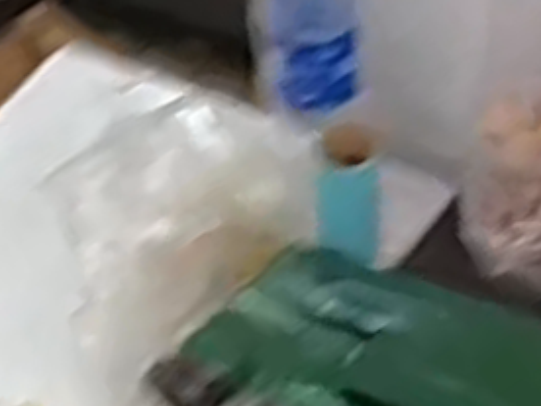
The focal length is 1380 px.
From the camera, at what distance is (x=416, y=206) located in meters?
1.348

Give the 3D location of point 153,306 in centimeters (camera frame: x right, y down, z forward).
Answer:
(-9.3, 8.3, 110.4)

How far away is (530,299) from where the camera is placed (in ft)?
3.984

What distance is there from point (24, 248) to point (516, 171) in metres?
0.461

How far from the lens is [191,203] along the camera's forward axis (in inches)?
43.73

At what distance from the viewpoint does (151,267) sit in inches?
42.95

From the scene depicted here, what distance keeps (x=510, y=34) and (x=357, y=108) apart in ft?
0.635

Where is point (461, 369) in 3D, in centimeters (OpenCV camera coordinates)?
(14.4, 12.6, 103.7)

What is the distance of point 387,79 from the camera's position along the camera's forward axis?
139.7cm

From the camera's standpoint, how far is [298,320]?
3.912 ft

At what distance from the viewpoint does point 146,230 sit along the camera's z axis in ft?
3.580

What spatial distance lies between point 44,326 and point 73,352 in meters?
0.044

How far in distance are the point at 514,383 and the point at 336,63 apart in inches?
12.76

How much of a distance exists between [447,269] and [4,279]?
40.4 cm

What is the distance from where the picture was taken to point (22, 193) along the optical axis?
133.9 cm

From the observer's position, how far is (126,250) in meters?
1.083

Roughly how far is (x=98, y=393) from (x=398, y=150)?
17.55 inches

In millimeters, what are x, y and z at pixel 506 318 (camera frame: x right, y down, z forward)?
(184, 90, 1073)
